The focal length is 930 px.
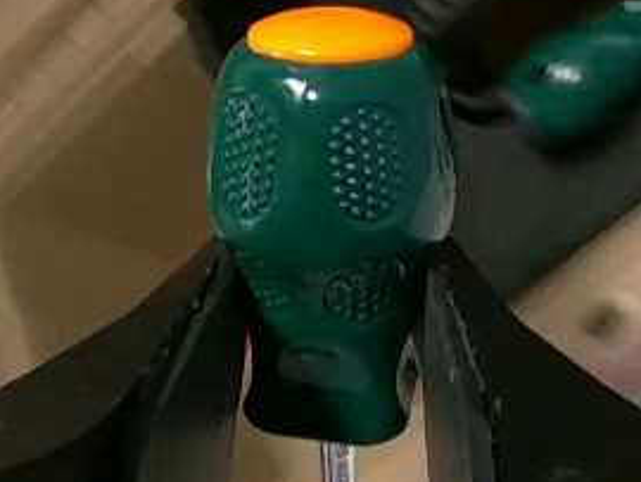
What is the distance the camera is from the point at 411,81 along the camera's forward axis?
0.115m

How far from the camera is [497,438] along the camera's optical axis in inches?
2.91

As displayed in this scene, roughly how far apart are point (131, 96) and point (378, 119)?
32.3 centimetres

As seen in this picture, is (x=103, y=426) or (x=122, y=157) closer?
(x=103, y=426)

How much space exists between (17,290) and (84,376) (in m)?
0.349

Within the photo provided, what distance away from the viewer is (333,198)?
4.48 inches

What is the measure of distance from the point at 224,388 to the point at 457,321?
0.027 metres

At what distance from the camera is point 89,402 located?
83 mm

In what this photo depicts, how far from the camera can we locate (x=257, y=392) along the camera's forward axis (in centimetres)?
13.4

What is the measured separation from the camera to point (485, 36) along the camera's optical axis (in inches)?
11.73

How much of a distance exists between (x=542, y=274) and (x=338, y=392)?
5.54 inches

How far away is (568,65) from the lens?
11.18 inches

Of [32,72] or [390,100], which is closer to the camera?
[390,100]

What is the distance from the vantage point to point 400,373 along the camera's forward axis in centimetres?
13.3

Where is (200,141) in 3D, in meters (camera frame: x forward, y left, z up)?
(0.455, 0.058, 0.049)

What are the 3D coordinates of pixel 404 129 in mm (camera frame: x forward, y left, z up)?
(114, -11, 14)

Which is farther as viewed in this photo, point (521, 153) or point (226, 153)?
point (521, 153)

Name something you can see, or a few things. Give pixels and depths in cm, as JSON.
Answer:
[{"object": "green screwdriver", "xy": [331, 245], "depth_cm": 11.7}]
